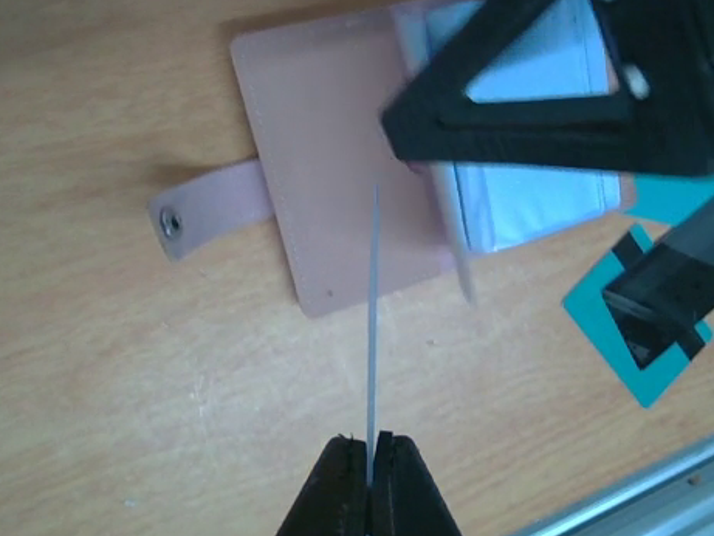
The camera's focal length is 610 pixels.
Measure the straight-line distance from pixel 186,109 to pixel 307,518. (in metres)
0.171 metres.

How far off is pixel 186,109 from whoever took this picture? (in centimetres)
20.8 centimetres.

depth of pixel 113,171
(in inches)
8.1 inches.

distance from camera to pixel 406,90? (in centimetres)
15.7 centimetres.

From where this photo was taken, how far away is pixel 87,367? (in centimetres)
21.8 centimetres.

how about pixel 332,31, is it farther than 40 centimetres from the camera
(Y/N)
N.

